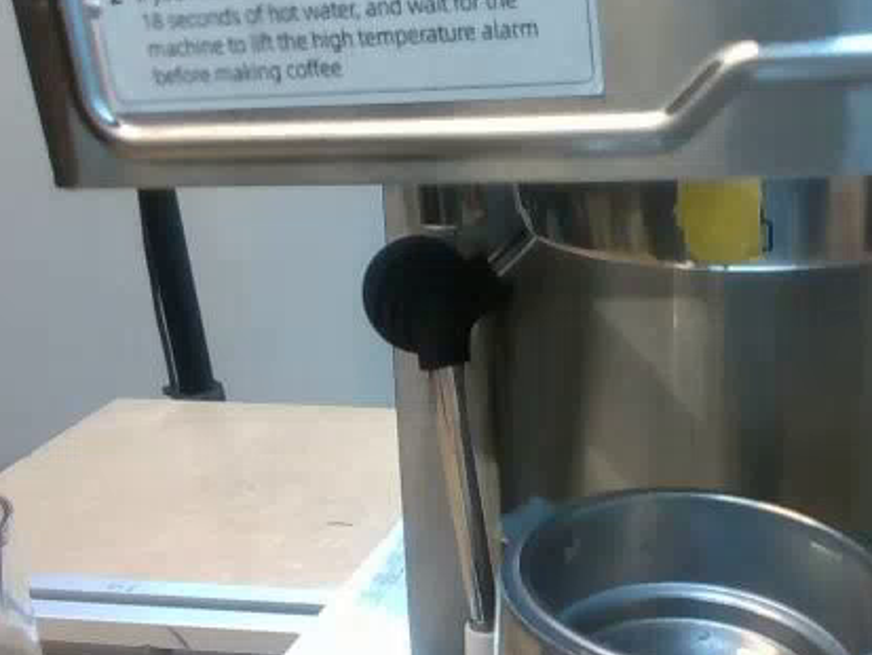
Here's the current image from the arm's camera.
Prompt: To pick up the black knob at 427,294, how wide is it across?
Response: 2.7 cm

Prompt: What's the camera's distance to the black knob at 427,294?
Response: 29.3 cm

